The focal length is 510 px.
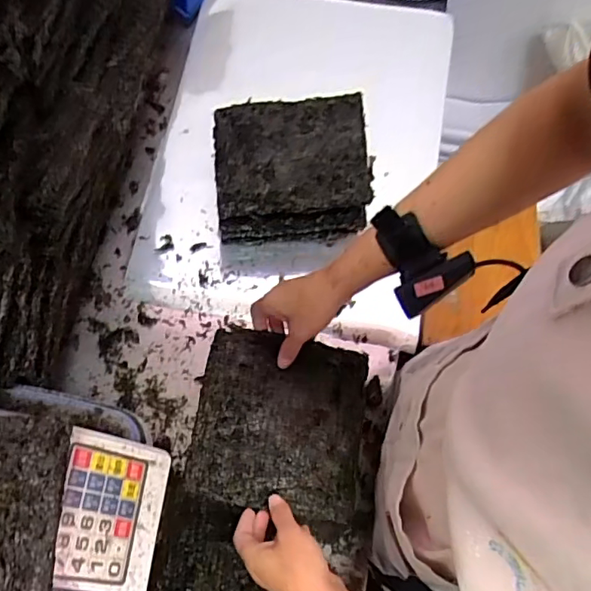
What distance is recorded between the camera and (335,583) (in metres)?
0.393

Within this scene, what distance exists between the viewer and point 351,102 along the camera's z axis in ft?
2.726

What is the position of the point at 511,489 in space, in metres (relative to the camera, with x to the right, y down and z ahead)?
(0.111, 0.104, 0.272)

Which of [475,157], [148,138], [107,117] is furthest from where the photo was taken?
[148,138]

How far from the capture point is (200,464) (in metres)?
0.518

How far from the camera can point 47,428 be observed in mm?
344

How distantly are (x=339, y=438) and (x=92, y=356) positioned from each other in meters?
0.365

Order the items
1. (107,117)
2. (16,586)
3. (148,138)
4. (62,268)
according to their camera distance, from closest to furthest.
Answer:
(16,586), (62,268), (107,117), (148,138)

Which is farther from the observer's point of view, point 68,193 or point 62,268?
point 62,268

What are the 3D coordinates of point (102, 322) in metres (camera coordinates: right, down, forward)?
(-0.280, 0.041, 0.708)

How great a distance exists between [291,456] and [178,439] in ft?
0.615

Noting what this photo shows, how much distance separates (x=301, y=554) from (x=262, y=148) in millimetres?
549

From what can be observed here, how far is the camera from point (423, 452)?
41.9 centimetres

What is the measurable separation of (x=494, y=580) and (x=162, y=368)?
1.708 ft

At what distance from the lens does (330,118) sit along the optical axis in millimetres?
805

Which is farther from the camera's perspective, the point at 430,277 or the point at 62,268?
the point at 62,268

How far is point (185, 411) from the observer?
658 mm

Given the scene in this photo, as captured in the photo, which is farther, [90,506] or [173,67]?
[173,67]

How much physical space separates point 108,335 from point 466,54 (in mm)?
1629

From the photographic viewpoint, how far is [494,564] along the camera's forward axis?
0.856ft

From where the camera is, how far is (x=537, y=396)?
27.8 cm

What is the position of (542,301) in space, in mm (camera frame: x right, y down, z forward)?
(122, 9, 290)

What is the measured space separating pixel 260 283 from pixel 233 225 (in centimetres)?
9.0
